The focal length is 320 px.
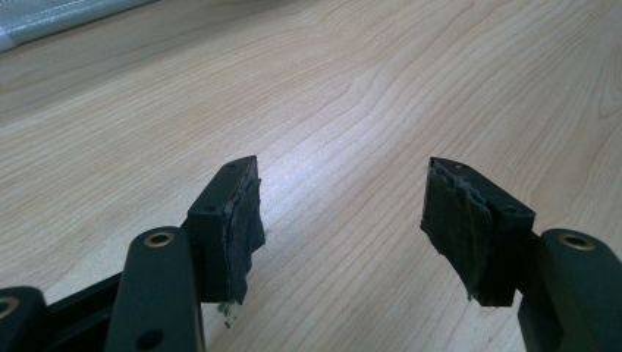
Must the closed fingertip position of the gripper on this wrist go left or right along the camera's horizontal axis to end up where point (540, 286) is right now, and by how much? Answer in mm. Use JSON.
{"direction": "right", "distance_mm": 38}

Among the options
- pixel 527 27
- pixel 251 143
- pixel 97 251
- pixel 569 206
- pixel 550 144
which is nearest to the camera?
pixel 97 251

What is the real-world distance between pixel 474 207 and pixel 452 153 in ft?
0.384

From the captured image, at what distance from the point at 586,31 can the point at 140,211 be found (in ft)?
1.220

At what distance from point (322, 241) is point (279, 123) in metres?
0.065

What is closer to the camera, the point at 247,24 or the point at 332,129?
the point at 332,129

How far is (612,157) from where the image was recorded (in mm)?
211

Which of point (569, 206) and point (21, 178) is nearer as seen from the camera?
point (21, 178)

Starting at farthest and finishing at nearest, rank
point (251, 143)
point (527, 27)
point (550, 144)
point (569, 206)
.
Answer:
point (527, 27) → point (550, 144) → point (569, 206) → point (251, 143)

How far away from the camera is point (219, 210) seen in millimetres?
72

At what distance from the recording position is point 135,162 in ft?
0.467

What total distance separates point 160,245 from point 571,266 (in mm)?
82

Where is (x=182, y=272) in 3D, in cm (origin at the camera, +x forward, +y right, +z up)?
(6.0, -2.4, -1.8)

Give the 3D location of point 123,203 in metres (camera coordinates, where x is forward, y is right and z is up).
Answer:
(0.133, -0.079, -0.011)

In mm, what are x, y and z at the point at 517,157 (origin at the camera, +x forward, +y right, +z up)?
(192, 125, 11)

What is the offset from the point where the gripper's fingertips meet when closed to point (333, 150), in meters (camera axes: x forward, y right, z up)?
(0.056, 0.002, 0.015)

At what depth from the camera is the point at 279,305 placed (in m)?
0.128

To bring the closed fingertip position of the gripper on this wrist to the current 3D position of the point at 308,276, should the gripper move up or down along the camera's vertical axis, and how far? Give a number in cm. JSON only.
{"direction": "down", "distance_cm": 4.1}

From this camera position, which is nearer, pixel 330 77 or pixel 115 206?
pixel 115 206

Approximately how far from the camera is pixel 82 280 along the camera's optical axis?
0.118 metres

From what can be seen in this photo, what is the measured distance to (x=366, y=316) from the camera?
0.133 meters

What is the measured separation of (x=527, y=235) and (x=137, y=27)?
8.04 inches

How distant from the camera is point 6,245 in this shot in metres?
0.118

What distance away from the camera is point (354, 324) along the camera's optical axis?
131 millimetres

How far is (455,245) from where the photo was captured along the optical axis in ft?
0.280

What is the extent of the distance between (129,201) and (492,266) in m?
0.134

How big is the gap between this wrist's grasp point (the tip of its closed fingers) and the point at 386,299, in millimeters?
63
